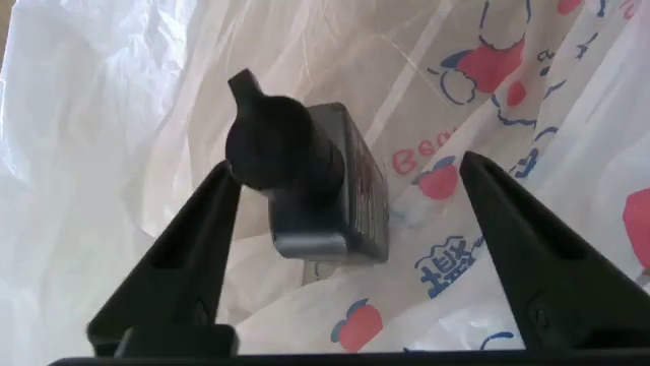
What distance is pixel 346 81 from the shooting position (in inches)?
8.57

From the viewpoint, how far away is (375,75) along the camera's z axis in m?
0.217

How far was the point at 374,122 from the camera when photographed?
0.213 metres

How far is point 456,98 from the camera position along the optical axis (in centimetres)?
20.3
